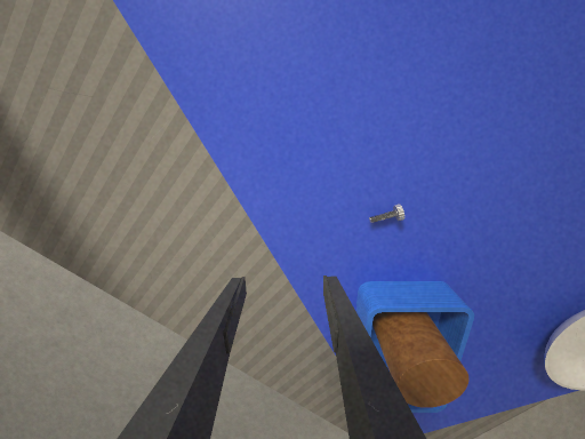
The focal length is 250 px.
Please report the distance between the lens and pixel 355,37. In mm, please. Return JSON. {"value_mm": 180}
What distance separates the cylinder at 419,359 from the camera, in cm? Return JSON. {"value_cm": 19.3}
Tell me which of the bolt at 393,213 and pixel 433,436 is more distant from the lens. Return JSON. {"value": "pixel 433,436"}
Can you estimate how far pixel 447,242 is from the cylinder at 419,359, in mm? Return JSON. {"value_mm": 109}
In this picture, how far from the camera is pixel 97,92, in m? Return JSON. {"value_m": 0.196}
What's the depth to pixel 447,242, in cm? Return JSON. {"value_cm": 23.8}
